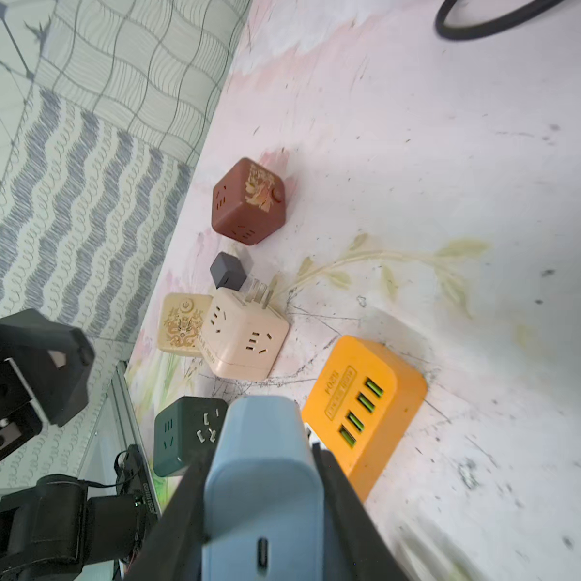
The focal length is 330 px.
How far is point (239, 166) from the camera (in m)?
0.32
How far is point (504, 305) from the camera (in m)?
0.17
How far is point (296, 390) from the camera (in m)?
0.27
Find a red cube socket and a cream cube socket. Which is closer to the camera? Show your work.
Red cube socket: pixel (248, 202), depth ≈ 30.4 cm
Cream cube socket: pixel (245, 329), depth ≈ 26.5 cm
Comparison: 26.5 < 30.4
Answer: cream cube socket
